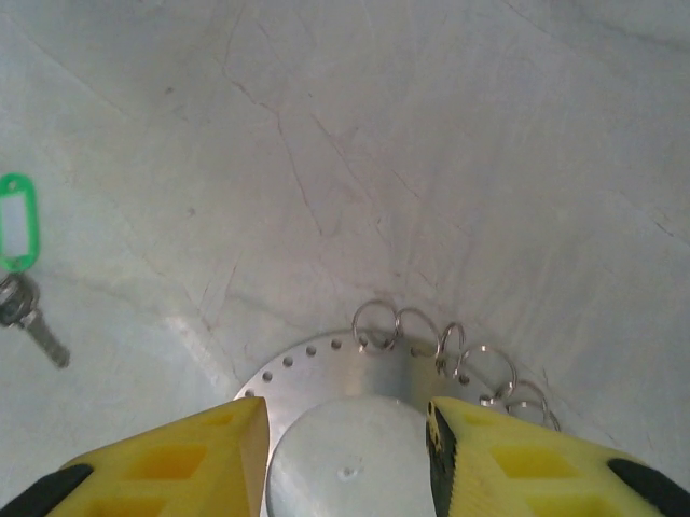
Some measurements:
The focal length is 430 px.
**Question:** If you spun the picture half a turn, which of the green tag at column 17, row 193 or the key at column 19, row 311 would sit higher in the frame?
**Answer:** the key

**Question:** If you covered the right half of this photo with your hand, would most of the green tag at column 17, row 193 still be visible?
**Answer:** yes

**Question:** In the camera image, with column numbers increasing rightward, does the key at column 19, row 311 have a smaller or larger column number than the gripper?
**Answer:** smaller

